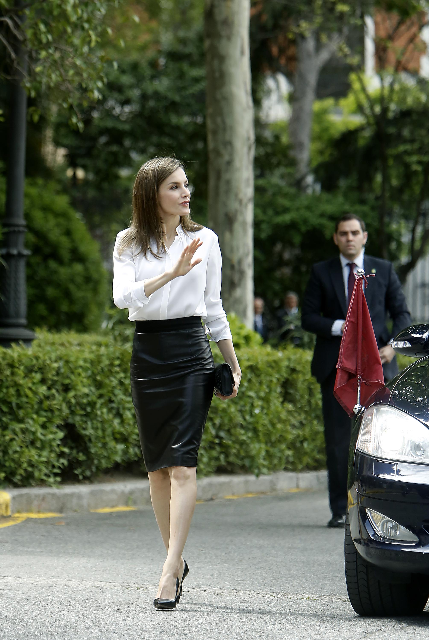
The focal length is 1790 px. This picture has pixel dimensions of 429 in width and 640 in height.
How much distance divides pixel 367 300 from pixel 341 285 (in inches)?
9.4

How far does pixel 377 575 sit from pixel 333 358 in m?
5.07

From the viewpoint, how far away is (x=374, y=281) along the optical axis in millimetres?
12461

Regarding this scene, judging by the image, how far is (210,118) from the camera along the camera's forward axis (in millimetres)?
20484

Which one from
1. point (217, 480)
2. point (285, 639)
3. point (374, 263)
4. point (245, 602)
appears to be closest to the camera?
point (285, 639)

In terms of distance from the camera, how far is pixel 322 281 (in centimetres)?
1263

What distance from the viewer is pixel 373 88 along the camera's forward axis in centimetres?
6656

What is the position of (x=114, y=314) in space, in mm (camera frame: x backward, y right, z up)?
(-17437, -979, 49)

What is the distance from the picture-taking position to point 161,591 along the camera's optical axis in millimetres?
7621

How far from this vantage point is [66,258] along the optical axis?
1130 inches

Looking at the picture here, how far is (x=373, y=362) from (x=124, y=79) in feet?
107

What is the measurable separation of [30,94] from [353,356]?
8620 millimetres

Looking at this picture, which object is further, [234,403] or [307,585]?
[234,403]

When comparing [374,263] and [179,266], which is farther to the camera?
[374,263]

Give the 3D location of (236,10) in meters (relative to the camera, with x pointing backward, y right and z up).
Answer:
(-20.14, 0.25, 3.49)

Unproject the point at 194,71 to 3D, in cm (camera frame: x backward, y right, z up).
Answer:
(-4287, -48, 596)

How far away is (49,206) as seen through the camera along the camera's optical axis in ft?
96.2

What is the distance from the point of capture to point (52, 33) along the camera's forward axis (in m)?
16.2

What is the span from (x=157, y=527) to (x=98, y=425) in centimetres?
187

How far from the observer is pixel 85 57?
16.8 meters

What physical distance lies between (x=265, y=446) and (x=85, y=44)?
403cm

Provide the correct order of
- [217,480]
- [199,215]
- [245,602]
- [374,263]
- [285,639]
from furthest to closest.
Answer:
[199,215] > [217,480] > [374,263] > [245,602] > [285,639]
